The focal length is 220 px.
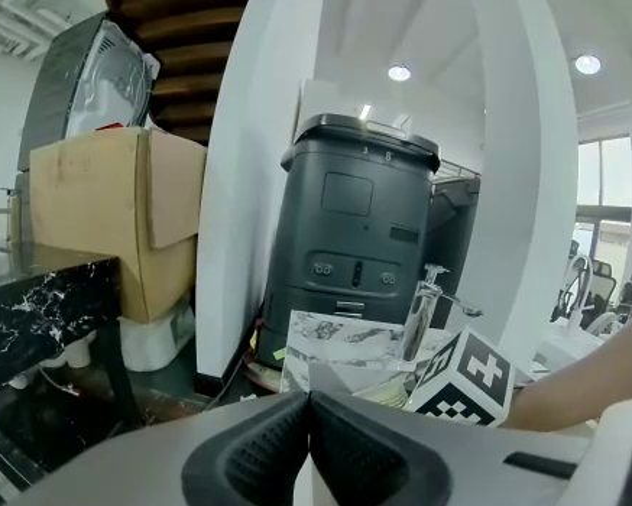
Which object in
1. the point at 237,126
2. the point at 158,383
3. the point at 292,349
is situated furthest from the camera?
the point at 158,383

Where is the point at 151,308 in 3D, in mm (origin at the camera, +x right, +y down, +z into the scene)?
(-436, 136, 478)

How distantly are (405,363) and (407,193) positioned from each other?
601 mm

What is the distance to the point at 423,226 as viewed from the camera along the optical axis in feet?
2.579

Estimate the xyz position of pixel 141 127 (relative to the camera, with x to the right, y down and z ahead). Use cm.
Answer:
(-35.6, -27.4, 35.6)

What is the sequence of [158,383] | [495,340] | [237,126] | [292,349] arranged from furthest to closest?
[158,383] > [237,126] > [495,340] > [292,349]

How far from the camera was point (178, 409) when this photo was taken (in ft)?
1.906

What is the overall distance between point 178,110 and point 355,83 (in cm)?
306.2

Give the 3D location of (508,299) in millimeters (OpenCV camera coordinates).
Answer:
(522, 110, 476)

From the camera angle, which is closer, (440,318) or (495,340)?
(495,340)

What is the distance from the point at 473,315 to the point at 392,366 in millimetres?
165

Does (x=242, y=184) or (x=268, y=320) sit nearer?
(x=242, y=184)

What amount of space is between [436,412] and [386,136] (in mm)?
747

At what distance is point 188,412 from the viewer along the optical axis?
58.1cm

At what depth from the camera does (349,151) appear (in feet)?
2.329

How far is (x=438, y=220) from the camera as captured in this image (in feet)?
3.317

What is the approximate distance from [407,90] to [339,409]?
4926 mm

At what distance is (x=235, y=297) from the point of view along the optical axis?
2.535ft

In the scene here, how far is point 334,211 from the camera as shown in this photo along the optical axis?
72.8 centimetres

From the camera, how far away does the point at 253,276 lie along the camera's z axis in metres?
1.016

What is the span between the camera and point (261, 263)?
3.731 feet

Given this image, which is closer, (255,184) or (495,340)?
(495,340)

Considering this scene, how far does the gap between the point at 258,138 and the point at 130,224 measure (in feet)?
1.862
